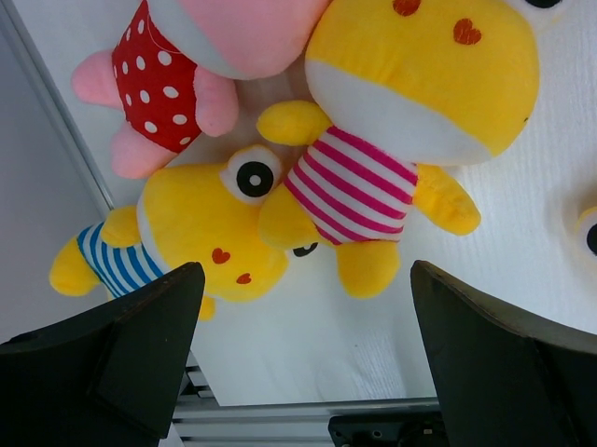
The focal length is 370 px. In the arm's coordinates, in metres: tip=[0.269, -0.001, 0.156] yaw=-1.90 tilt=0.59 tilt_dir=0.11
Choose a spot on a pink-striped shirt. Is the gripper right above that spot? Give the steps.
Pink-striped shirt: pixel (359, 182)
Going straight down, the gripper lands at: (341, 217)
Gap right in the picture ~ 0.011 m
Gap up in the picture ~ 0.022 m
Picture right, in the arm's axes = (cos(yaw), sin(yaw)) = (cos(-1.90), sin(-1.90)) = (-0.323, -0.946)
Picture up, in the arm's axes = (-sin(yaw), cos(yaw)) = (0.946, -0.323)
Move = gap right * picture right + gap up * picture up = 0.011 * (-0.323, -0.946) + 0.022 * (0.946, -0.323) = (0.017, -0.018) m
New position = tip + move = (0.269, -0.001) + (0.017, -0.018) = (0.286, -0.019) m
Distance to move = sqrt(0.017**2 + (-0.018)**2) = 0.025 m
Lined up (within 0.02 m)? 0.025 >= 0.02, so no
